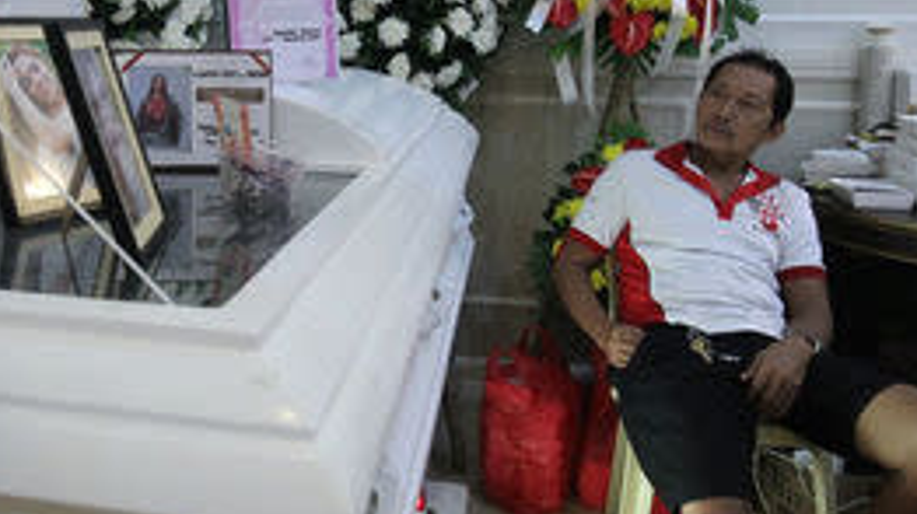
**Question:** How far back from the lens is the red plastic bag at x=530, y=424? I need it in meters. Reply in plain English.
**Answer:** The photo places the red plastic bag at x=530, y=424 at a depth of 2.7 meters.

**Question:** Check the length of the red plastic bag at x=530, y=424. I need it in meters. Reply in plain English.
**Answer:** In the real world, the longest dimension of the red plastic bag at x=530, y=424 is about 0.5 meters.

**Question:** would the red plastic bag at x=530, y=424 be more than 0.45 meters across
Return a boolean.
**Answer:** False

